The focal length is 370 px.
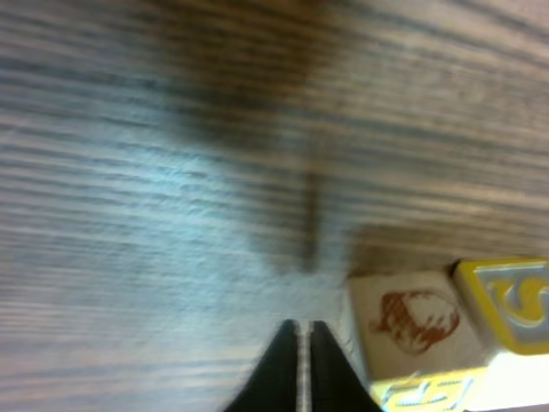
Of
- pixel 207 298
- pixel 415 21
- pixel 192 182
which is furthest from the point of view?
pixel 207 298

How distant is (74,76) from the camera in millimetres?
65

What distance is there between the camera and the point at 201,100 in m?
0.068

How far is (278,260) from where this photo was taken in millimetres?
99

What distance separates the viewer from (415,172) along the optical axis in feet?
0.266

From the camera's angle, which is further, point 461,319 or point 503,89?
point 461,319

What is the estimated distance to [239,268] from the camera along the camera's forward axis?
0.328 feet

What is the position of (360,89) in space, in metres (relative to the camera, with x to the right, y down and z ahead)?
(0.016, -0.022, 0.068)

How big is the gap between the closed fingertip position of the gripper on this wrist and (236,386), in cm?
6.9

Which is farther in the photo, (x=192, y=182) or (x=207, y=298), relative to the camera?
(x=207, y=298)

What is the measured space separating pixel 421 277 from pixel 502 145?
44 millimetres

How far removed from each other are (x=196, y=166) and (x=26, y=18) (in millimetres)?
35

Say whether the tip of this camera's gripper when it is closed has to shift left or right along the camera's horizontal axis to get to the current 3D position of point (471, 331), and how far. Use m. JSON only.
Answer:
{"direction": "right", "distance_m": 0.043}

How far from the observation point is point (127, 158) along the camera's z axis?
76 mm

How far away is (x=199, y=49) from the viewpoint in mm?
62

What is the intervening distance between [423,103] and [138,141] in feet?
0.183

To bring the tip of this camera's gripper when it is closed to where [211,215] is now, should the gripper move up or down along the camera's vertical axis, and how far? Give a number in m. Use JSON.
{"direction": "up", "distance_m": 0.032}

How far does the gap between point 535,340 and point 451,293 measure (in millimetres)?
22

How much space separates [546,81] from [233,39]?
2.35 inches

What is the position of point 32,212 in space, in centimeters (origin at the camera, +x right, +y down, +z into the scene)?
(-5.2, 0.1, 8.4)

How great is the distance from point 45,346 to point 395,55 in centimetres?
12.9

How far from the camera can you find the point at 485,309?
0.091 meters

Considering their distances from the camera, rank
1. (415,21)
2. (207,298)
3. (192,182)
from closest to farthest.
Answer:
1. (415,21)
2. (192,182)
3. (207,298)

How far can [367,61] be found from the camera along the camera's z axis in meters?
0.064

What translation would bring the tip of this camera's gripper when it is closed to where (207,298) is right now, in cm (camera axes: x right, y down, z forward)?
(-2.6, -0.8, 1.4)

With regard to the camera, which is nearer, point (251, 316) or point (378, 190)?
point (378, 190)

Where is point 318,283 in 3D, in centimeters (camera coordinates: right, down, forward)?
(1.3, 2.2, 10.7)
